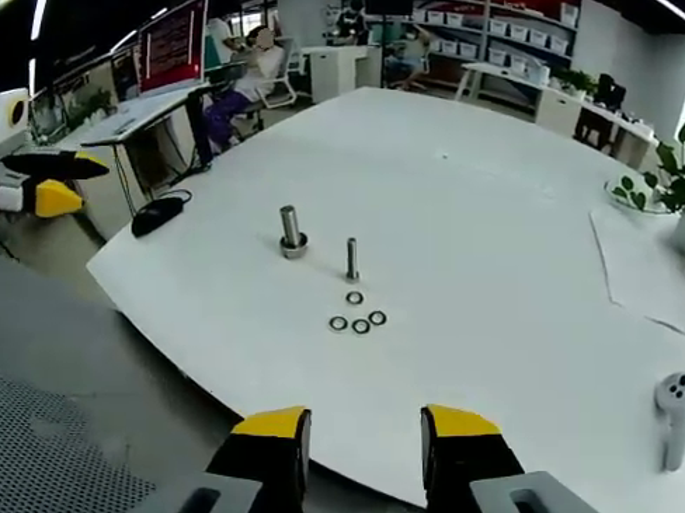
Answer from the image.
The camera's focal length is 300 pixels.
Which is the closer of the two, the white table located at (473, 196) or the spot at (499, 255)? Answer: spot at (499, 255)
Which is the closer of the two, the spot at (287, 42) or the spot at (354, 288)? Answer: spot at (354, 288)
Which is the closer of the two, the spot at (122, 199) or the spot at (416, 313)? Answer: spot at (416, 313)
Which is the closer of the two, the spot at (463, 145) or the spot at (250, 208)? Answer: spot at (250, 208)
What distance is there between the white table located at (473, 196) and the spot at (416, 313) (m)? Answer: 0.276
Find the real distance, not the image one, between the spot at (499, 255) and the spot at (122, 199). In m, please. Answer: 2.226
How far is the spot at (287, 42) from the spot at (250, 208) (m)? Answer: 2.627
